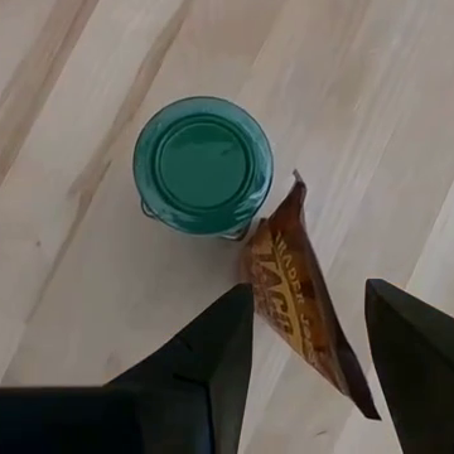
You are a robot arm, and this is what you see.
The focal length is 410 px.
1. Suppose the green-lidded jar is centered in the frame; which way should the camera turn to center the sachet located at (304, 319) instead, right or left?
right
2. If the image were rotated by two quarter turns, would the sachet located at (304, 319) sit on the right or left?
left
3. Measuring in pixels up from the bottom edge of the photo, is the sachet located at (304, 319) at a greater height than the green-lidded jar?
no
